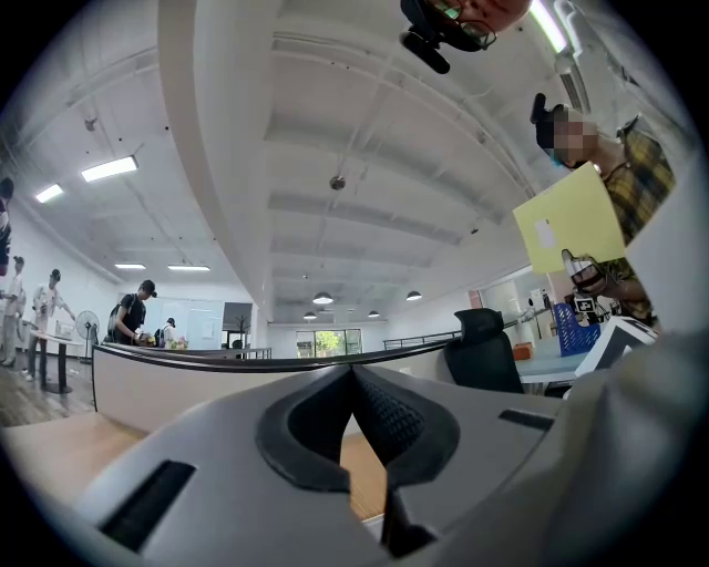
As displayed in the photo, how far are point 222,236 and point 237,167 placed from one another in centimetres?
71.0

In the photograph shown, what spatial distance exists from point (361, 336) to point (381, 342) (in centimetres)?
80.3

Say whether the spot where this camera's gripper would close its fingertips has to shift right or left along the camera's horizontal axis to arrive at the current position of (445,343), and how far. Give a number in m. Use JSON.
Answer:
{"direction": "right", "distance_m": 0.433}

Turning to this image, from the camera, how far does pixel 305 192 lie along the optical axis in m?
2.87

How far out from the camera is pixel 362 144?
202.9 centimetres

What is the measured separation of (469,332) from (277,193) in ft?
11.41

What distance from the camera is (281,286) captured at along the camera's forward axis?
18.393 ft

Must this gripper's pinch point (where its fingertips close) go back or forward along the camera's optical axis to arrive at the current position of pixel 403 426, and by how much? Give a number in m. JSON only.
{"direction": "back", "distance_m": 0.052}

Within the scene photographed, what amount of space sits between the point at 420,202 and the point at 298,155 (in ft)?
8.47

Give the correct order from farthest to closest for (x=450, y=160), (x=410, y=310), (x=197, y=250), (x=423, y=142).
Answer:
(x=410, y=310) → (x=197, y=250) → (x=450, y=160) → (x=423, y=142)

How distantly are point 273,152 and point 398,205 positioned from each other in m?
2.62

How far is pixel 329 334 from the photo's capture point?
5921 mm

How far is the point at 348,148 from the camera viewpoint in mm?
1648

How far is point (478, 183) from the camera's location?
102.48 inches

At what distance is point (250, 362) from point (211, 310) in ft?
16.27

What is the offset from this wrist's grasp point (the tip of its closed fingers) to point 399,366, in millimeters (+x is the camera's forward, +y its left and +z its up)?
(470, -176, -252)

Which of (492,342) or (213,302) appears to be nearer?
(492,342)

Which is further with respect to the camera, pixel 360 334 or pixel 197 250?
pixel 360 334

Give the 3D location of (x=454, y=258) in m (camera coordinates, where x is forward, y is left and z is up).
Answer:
(4.831, -3.350, 0.857)

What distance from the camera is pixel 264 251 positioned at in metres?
3.46

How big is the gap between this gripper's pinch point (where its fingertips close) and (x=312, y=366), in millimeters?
460

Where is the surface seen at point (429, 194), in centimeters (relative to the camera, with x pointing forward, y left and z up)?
(302.0, -162.8, 188.4)

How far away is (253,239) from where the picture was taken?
7.967 ft

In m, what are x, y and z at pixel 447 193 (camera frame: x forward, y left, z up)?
(2.770, -1.891, 1.809)

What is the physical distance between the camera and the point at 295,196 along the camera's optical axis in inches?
115.44

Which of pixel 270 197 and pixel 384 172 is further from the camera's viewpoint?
pixel 270 197

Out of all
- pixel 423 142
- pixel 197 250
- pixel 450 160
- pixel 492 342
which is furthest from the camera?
pixel 197 250
